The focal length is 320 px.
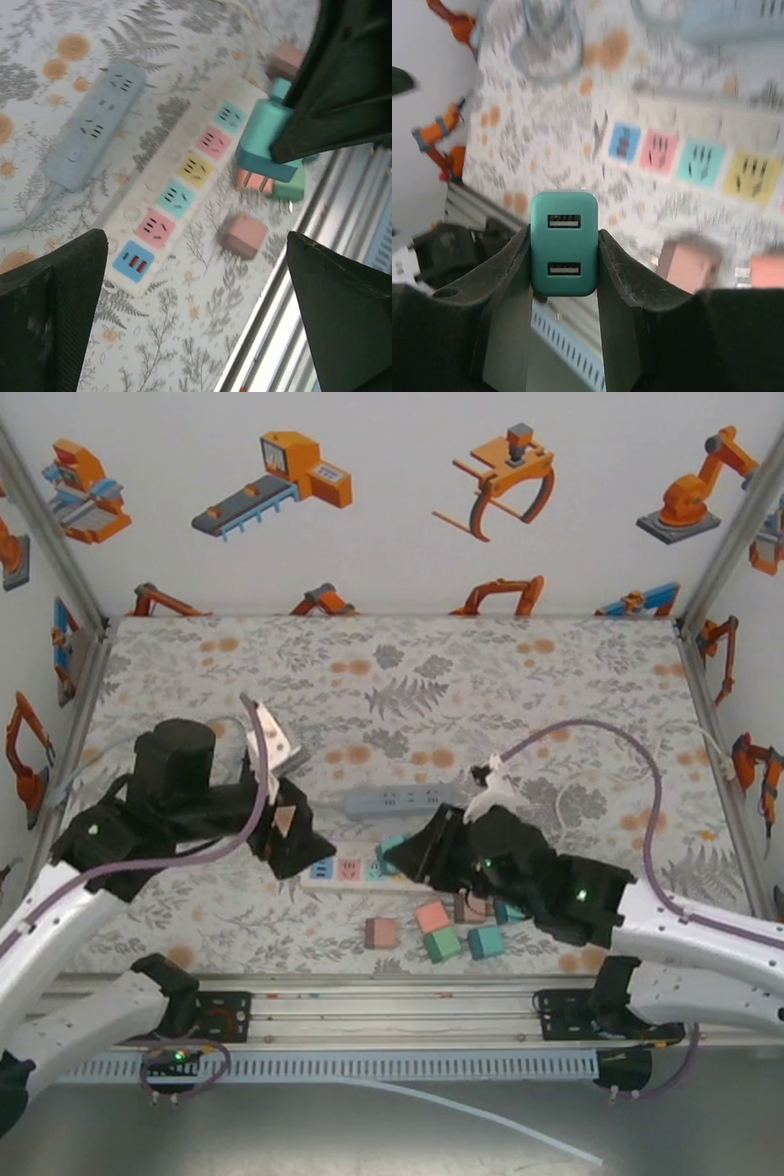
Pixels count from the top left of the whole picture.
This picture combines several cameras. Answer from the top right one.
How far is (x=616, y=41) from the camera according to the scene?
14.82 inches

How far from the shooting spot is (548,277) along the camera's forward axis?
0.287 feet

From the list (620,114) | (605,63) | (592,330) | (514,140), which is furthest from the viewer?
(514,140)

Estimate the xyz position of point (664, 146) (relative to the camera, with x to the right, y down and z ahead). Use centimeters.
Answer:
(6.9, -4.5, 29.5)

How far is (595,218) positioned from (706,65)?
0.24m

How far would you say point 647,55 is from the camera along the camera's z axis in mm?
345

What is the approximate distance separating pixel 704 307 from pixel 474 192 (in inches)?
25.41

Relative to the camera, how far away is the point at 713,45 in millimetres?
295

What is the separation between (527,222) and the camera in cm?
50.0

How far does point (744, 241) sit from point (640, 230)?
0.344 ft

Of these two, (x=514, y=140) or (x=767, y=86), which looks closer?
(x=767, y=86)

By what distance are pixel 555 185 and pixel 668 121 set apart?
0.675ft

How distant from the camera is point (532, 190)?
1.610 feet

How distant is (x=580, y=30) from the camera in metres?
0.42

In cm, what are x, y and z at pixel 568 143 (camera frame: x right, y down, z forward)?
(-2.6, -7.1, 43.3)

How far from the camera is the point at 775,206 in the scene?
0.760 ft

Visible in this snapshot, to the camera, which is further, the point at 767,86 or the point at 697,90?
the point at 697,90
